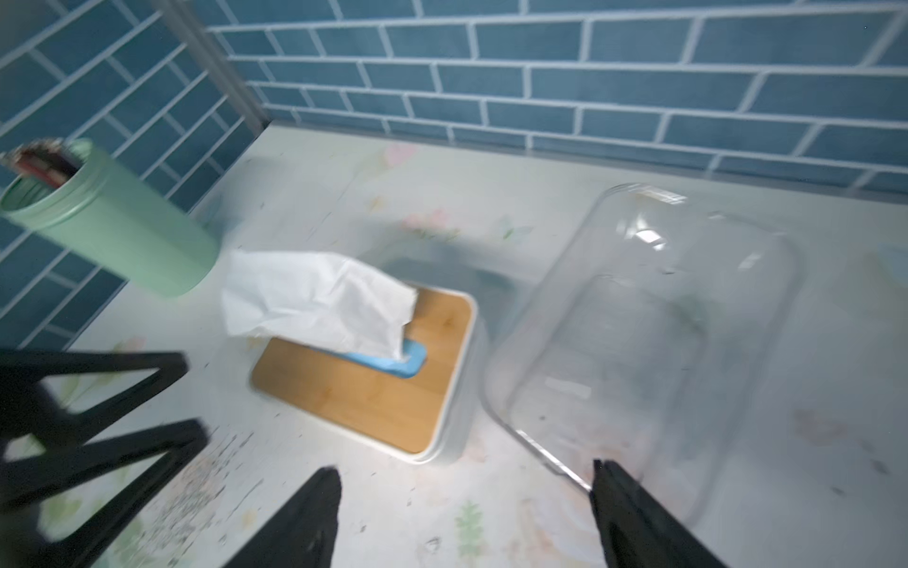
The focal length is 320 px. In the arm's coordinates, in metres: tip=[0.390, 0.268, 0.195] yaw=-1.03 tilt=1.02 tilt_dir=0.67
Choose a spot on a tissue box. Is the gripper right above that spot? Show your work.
Tissue box: at (408, 417)
Going straight down, the gripper lands at: (509, 492)
Gap right in the picture ≈ -0.062 m
Gap up in the picture ≈ 0.041 m
Picture right, in the arm's axes = (cos(yaw), sin(yaw)) = (cos(-1.03), sin(-1.03)) = (0.515, -0.857)
Picture up, in the arm's axes = (-sin(yaw), cos(yaw)) = (0.857, 0.515)
Move = gap right · picture right + gap up · picture up = -0.062 · (0.515, -0.857) + 0.041 · (0.857, 0.515) = (0.003, 0.074) m
New position = tip + move = (0.390, 0.268) + (0.003, 0.074) = (0.393, 0.342) m
Length of the move = √(0.003² + 0.074²) = 0.074 m
Lined up (within 0.02 m)? 0.074 ≥ 0.02, so no
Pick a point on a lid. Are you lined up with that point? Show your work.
Lid: at (629, 358)
Going straight down, the gripper lands at: (509, 492)
Gap right in the picture ≈ 0.112 m
Gap up in the picture ≈ 0.095 m
Picture right, in the arm's axes = (cos(yaw), sin(yaw)) = (cos(-1.03), sin(-1.03)) = (0.515, -0.857)
Picture up, in the arm's axes = (-sin(yaw), cos(yaw)) = (0.857, 0.515)
Move = gap right · picture right + gap up · picture up = 0.112 · (0.515, -0.857) + 0.095 · (0.857, 0.515) = (0.139, -0.047) m
New position = tip + move = (0.390, 0.268) + (0.139, -0.047) = (0.529, 0.221) m
Length of the move = √(0.139² + (-0.047)²) = 0.147 m
Lined up (within 0.02 m)? 0.147 ≥ 0.02, so no
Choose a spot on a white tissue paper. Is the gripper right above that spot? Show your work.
White tissue paper: at (319, 300)
Going straight down, the gripper lands at: (509, 492)
Gap right in the picture ≈ -0.109 m
Gap up in the picture ≈ 0.100 m
Picture right, in the arm's axes = (cos(yaw), sin(yaw)) = (cos(-1.03), sin(-1.03)) = (0.515, -0.857)
Picture up, in the arm's axes = (-sin(yaw), cos(yaw)) = (0.857, 0.515)
Move = gap right · picture right + gap up · picture up = -0.109 · (0.515, -0.857) + 0.100 · (0.857, 0.515) = (0.030, 0.145) m
New position = tip + move = (0.390, 0.268) + (0.030, 0.145) = (0.420, 0.413) m
Length of the move = √(0.030² + 0.145²) = 0.148 m
Lined up (within 0.02 m)? 0.148 ≥ 0.02, so no
